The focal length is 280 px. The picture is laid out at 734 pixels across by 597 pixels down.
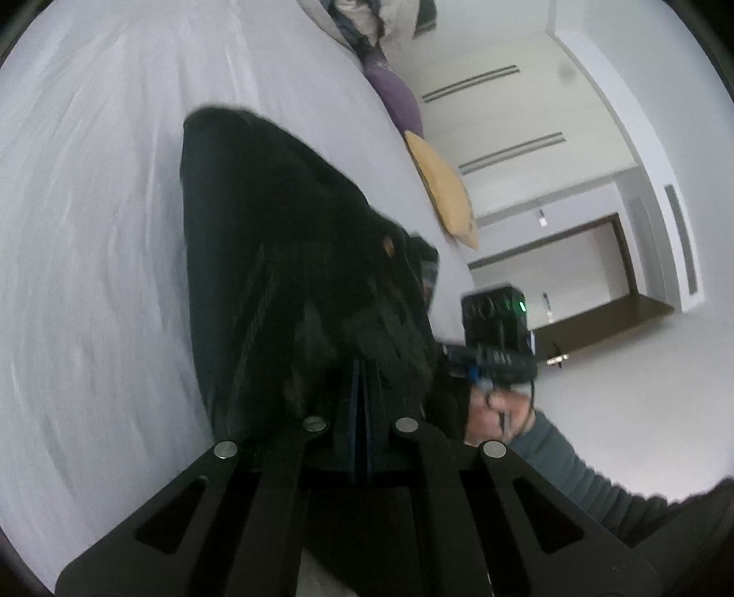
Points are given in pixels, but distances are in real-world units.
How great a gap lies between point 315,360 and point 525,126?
3201 millimetres

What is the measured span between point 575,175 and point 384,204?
9.974ft

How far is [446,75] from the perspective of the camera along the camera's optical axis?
2.12 metres

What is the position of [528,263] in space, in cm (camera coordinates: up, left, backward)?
(42.3, -188.0, -280.4)

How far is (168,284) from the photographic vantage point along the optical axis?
88 millimetres

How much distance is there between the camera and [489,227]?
2.79 m

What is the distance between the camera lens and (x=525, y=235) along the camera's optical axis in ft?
8.87

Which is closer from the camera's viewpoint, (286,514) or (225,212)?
(286,514)

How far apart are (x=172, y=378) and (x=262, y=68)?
273mm

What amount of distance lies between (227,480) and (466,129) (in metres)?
3.10

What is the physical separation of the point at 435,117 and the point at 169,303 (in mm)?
3065

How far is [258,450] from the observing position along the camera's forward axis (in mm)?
68

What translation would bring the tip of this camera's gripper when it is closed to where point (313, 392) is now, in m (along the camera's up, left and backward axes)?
(0.001, 0.018, 0.030)

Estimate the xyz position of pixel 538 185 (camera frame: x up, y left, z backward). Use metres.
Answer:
(1.181, -1.808, -2.320)

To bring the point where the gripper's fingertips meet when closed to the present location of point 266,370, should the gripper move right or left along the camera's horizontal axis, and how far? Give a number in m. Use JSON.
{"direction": "left", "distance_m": 0.032}

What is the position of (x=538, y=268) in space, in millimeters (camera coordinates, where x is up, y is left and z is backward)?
(364, -1991, -2743)

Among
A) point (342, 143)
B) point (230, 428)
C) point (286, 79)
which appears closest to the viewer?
point (230, 428)

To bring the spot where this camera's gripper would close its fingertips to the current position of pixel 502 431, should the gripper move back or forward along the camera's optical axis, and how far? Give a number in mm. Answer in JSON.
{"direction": "forward", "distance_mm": 148}

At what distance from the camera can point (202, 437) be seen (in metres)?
0.08

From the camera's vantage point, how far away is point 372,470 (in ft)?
0.21

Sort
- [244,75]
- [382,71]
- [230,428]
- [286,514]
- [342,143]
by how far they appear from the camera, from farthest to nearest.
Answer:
[382,71] → [342,143] → [244,75] → [230,428] → [286,514]

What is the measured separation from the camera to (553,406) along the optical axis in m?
2.05

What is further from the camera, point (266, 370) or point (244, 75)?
point (244, 75)

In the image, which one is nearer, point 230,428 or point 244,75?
point 230,428

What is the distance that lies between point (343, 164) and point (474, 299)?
21.2 cm

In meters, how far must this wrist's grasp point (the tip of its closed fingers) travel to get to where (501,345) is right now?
0.20

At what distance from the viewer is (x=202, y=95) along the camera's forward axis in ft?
0.39
